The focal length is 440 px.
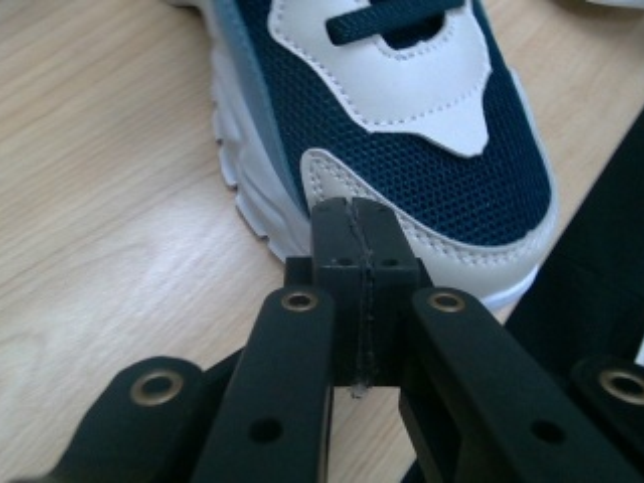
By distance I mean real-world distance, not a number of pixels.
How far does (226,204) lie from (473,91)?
3.38 inches

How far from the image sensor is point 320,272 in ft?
0.270

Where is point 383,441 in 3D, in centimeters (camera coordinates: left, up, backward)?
(-1.8, -5.8, -12.5)

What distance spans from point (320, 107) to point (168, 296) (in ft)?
0.232

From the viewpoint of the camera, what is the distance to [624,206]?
0.267 meters

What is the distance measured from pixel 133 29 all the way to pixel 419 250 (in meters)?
0.130

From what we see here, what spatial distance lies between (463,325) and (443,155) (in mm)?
73

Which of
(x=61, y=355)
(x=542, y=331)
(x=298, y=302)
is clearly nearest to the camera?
(x=298, y=302)

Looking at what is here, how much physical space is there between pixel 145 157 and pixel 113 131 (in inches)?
0.55

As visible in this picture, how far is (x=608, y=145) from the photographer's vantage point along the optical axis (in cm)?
18.9

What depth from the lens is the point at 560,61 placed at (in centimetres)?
20.2

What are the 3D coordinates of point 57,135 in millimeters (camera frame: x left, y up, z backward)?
(84, 33, -136)

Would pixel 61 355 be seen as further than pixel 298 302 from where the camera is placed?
Yes

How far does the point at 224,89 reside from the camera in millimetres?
137

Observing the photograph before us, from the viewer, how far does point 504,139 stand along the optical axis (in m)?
0.137

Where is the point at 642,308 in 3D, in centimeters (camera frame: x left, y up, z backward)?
(-17.8, -3.7, -24.2)

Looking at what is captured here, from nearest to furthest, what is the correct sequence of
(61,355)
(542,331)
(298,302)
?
(298,302) < (61,355) < (542,331)

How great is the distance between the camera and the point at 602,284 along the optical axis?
244 mm

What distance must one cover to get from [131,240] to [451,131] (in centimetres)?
10.1

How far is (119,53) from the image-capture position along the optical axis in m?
0.151

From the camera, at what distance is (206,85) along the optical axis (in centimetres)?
15.5

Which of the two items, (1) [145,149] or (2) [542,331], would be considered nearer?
(1) [145,149]

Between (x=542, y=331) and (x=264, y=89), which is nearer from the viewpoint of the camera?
(x=264, y=89)
